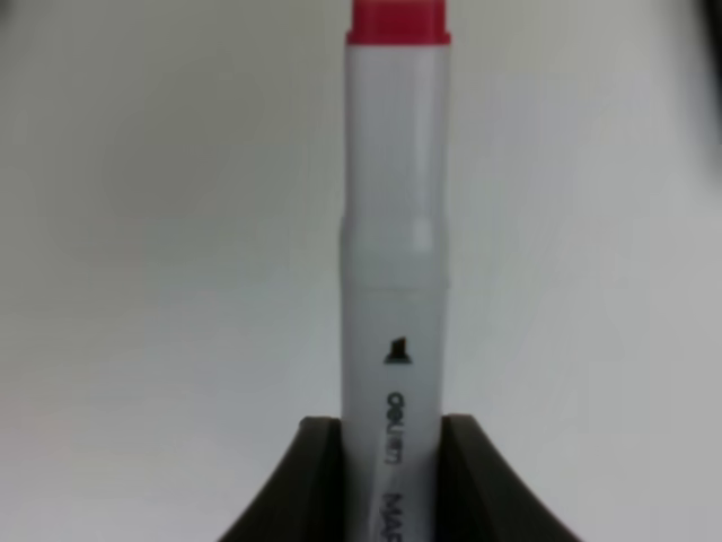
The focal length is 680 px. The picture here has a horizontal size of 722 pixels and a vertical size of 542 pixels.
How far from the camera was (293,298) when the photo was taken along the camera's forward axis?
0.556ft

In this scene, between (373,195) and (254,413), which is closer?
(373,195)

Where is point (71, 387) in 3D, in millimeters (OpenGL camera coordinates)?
(-75, -29, -175)

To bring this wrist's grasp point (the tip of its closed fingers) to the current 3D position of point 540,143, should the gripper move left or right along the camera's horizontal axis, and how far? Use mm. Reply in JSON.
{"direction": "right", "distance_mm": 38}

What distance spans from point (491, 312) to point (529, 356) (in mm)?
16

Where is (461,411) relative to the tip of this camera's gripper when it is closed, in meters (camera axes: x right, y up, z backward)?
(0.021, -0.006, -0.056)

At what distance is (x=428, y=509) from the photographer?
3.98 inches

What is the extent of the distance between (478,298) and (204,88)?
8.2 cm

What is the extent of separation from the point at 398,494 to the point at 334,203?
82 mm

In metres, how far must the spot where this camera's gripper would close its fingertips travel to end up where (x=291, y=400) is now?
0.059

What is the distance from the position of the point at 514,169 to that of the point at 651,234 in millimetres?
37

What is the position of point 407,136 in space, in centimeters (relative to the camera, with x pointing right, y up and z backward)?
(0.5, 1.8, -8.9)

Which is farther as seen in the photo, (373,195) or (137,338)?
(137,338)

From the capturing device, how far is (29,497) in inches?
7.23

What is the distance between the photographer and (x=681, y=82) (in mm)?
162

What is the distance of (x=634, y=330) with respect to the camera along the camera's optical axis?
0.175 m

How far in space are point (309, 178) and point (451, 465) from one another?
8.5 centimetres

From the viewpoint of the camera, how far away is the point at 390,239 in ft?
0.300

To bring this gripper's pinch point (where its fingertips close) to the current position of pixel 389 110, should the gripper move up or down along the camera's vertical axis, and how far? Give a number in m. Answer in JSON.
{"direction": "up", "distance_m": 0.051}

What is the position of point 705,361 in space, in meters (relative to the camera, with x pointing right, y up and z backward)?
(0.087, -0.022, -0.178)

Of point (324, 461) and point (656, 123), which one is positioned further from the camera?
point (656, 123)

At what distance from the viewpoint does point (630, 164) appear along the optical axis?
0.164 m

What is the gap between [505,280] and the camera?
0.556 feet

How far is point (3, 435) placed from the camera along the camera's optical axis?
0.178 metres

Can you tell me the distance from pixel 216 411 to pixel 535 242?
0.301 ft
